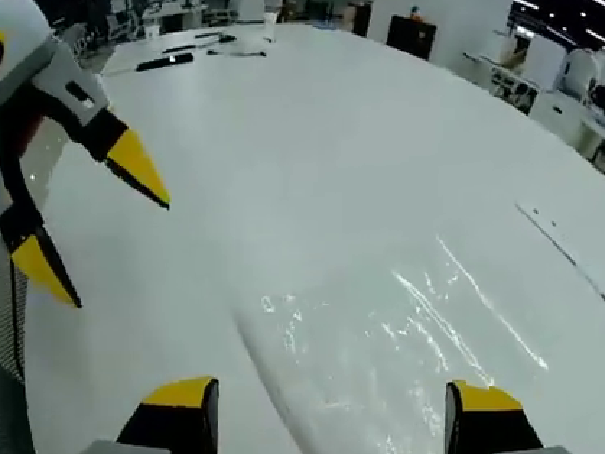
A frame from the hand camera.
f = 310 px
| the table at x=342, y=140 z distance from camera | 41.7 cm |
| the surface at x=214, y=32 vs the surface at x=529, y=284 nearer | The surface at x=529, y=284 |
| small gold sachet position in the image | Small gold sachet not visible |
